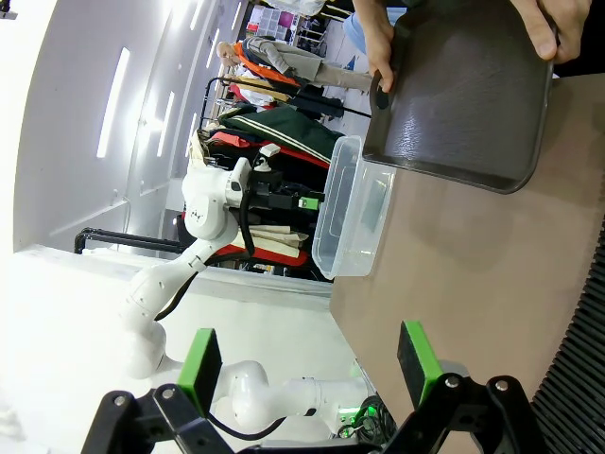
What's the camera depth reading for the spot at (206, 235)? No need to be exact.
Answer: Around 755 millimeters
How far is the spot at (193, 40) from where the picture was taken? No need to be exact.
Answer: Around 5259 millimeters
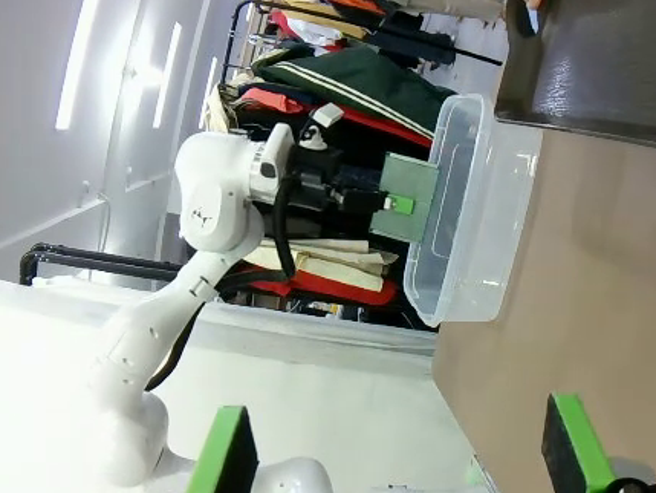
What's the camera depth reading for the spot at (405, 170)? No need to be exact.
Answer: Around 763 millimeters
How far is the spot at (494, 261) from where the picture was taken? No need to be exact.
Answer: Around 725 millimeters
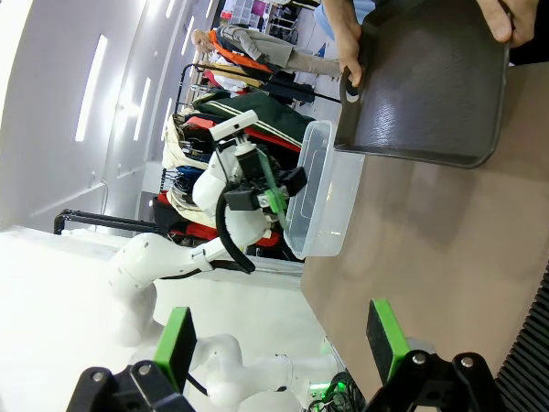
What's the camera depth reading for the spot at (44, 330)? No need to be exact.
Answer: Around 1781 millimeters
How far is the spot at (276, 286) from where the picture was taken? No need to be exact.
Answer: Around 2033 millimeters
